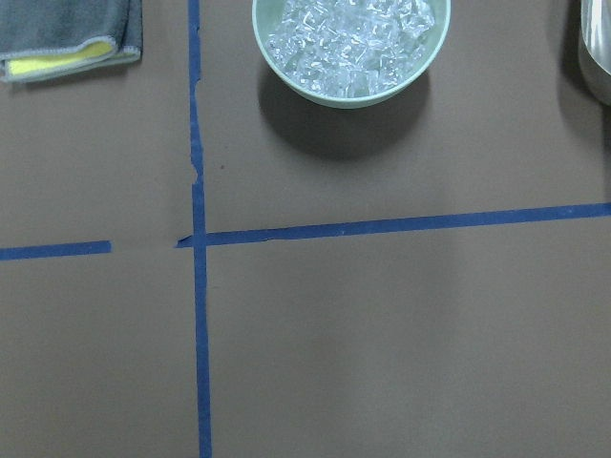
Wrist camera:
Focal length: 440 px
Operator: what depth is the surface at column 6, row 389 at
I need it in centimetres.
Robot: 34.4
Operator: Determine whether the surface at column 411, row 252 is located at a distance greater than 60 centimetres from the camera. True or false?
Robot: False.
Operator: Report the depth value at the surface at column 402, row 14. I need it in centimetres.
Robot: 31.7
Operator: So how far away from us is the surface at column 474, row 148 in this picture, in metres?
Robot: 0.340
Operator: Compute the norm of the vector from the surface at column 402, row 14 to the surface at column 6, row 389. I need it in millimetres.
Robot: 415
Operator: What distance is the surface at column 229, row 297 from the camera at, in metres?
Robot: 0.340
